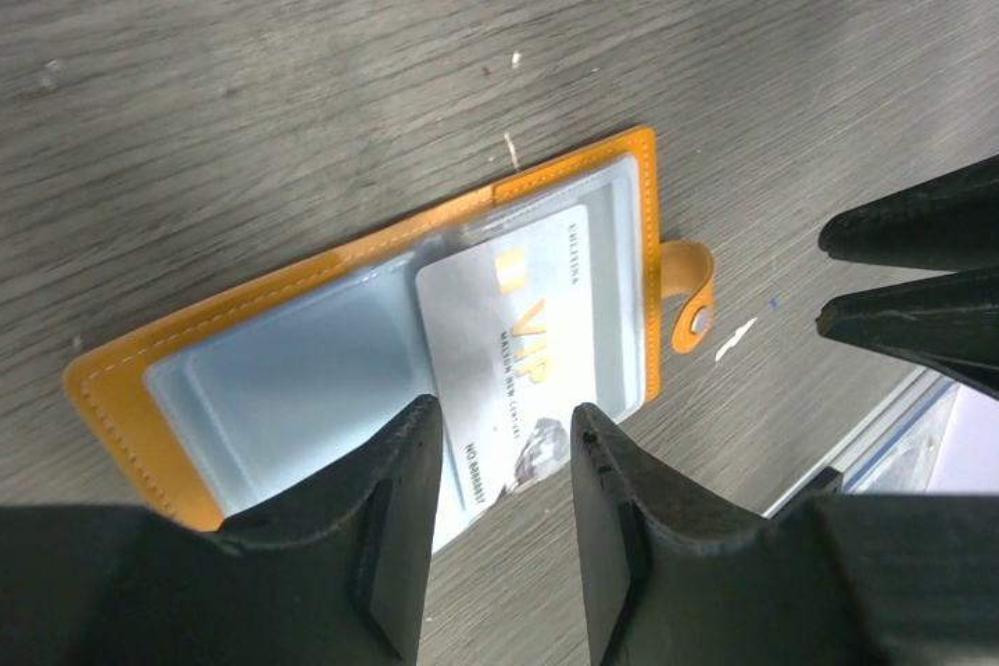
find the forward offset of the white credit card near (502, 292) from the fingertips along the gripper's axis
(Unit: centimetres) Answer in JSON.
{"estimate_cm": 2.7}
Is the robot's tool lined up with the white credit card near (502, 292), allowing 2.4 cm of error? Answer in JSON.
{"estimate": true}
Checking alignment with the orange stitched wallet near (164, 360): does the arm go left or right? Answer in JSON.
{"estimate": "left"}
